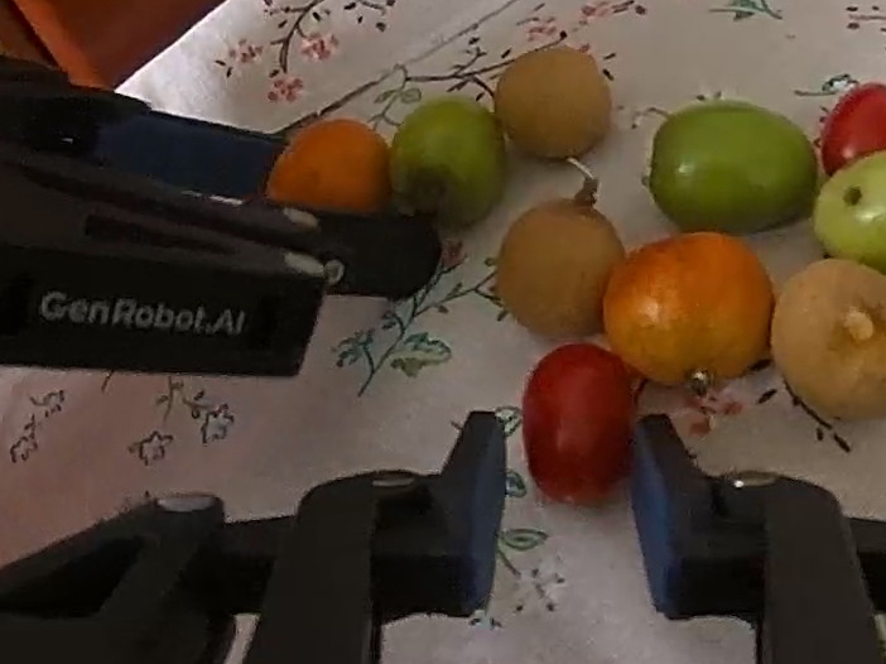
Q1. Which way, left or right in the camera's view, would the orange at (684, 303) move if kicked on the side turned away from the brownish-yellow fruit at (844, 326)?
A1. Right

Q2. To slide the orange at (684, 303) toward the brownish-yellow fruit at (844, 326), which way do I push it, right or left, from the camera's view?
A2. Right

